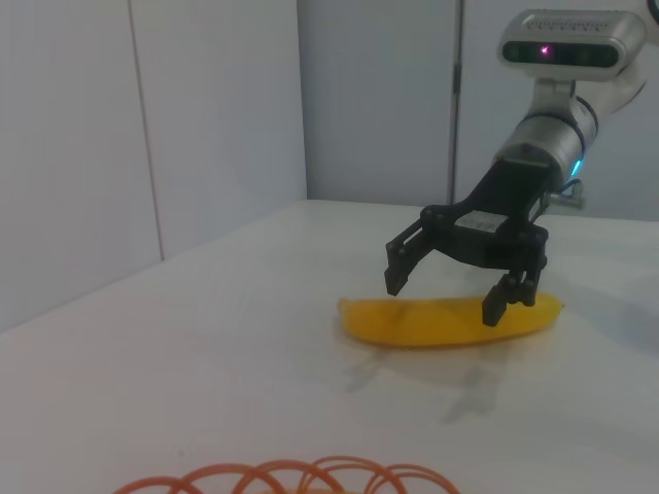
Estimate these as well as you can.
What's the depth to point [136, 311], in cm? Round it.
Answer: Maybe 59 cm.
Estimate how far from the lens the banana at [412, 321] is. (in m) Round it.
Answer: Around 0.49 m.
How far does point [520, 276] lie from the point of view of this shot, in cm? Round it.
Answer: Depth: 42 cm.
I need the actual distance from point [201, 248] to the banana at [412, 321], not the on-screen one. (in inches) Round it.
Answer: Roughly 14 in in a straight line.
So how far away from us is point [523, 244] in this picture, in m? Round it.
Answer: About 0.41 m.
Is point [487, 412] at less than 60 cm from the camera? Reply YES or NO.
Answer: YES
